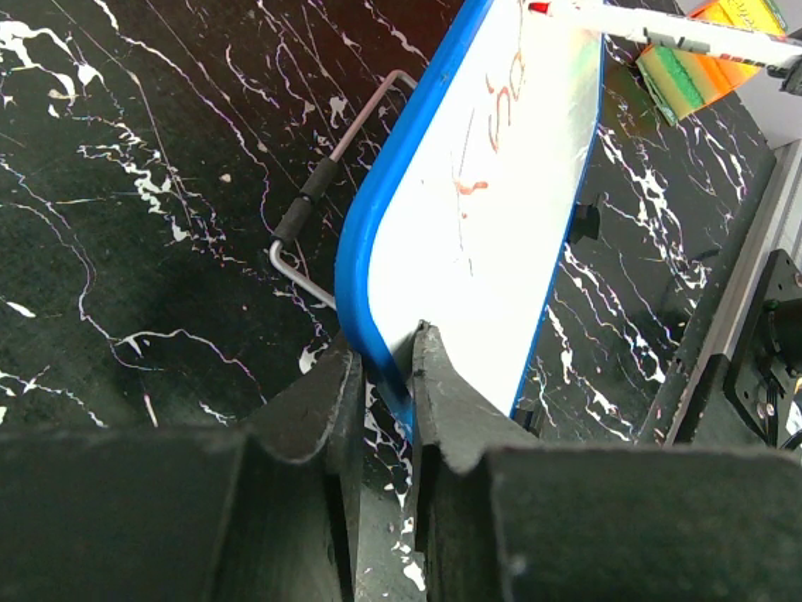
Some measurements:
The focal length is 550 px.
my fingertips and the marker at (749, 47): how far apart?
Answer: Approximately 6.2 inches.
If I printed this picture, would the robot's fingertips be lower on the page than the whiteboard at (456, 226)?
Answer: Yes.
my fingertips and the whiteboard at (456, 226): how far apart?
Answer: Approximately 1.4 inches.
